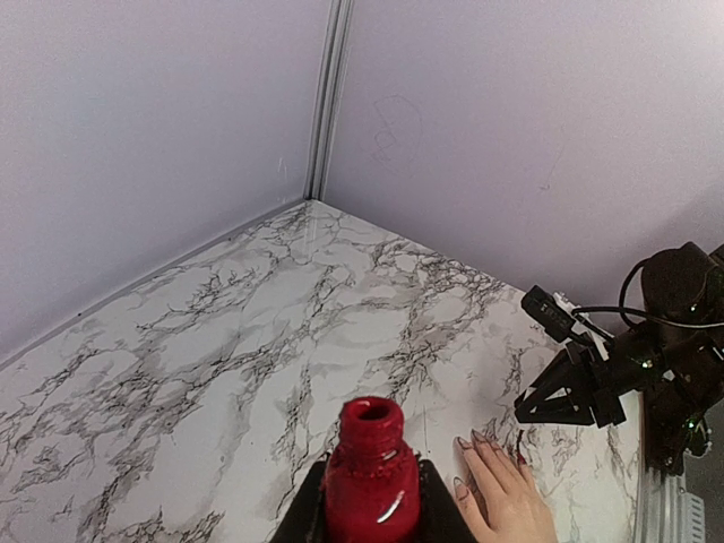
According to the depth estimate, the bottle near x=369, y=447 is 6.8 centimetres from the camera.
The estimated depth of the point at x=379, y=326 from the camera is 50.6 centimetres.
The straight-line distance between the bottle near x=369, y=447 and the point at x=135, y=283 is 53.4 centimetres.
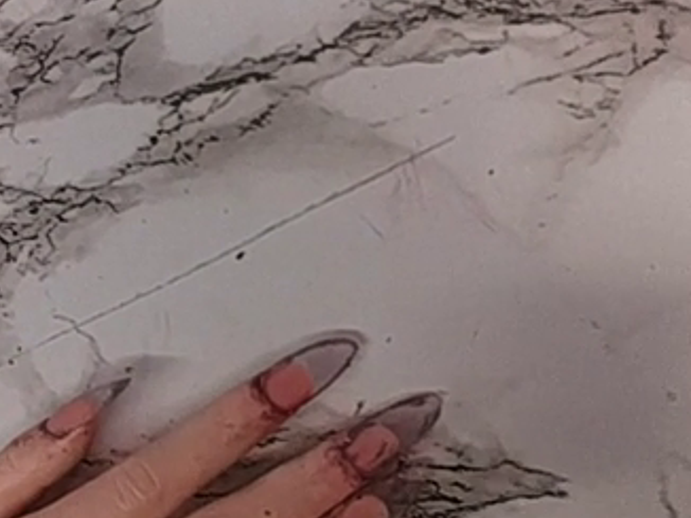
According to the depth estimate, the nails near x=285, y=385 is 16.1 centimetres from the camera.
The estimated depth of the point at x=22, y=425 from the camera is 19.3 centimetres.
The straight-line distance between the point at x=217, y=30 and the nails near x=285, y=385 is 10.6 centimetres.
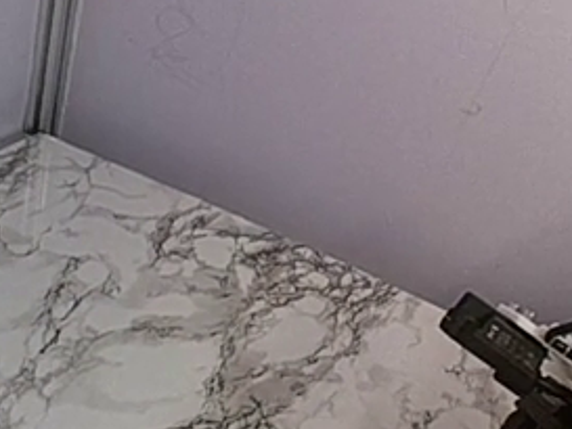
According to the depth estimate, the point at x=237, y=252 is 65.3 centimetres from the camera.
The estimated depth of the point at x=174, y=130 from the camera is 76.7 centimetres.
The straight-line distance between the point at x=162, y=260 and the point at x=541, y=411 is 36.1 centimetres.
